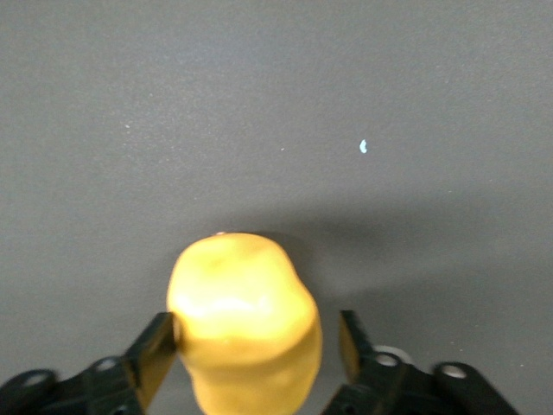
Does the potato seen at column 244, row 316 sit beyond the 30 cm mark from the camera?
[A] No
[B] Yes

A

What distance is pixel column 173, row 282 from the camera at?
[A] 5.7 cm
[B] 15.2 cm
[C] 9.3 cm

B

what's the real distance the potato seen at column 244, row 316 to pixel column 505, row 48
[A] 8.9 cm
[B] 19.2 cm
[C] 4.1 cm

B

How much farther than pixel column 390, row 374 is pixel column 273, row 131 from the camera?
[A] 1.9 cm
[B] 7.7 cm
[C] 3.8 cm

B

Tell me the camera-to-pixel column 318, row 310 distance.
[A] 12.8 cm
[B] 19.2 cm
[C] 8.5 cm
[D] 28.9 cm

B

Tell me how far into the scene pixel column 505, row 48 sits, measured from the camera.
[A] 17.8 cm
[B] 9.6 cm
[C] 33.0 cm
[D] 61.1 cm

A

